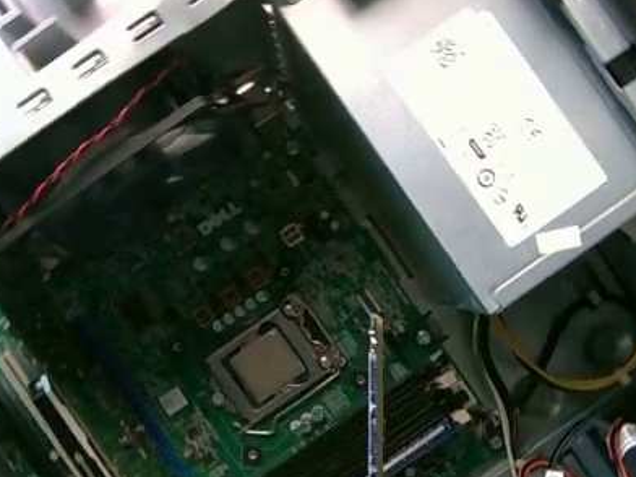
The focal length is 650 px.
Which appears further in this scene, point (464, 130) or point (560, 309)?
point (560, 309)

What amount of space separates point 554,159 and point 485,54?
4.4 centimetres

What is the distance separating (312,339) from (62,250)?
0.470 feet

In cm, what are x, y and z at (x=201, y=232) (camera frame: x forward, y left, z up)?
(37.2, 6.6, 0.3)

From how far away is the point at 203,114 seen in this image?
0.780 ft

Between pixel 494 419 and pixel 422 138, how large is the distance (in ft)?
0.656

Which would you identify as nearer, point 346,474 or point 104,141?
point 104,141

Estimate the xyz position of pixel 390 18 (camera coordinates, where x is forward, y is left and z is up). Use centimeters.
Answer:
(23.1, -2.6, 7.7)

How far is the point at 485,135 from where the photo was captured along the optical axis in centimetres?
22.8

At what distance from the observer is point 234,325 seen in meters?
0.366

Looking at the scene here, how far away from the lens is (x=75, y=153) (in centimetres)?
22.3

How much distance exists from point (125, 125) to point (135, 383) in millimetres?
187

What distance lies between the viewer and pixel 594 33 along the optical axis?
0.220 metres

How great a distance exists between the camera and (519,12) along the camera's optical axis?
230 millimetres

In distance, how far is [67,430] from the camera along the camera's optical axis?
0.971 feet

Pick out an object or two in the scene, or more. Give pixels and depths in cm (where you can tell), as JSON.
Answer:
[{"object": "processor socket", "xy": [266, 369], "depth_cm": 35.9}, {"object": "ram", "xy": [375, 424]}]

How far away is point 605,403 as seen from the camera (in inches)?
14.30

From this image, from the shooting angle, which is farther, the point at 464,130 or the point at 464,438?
the point at 464,438
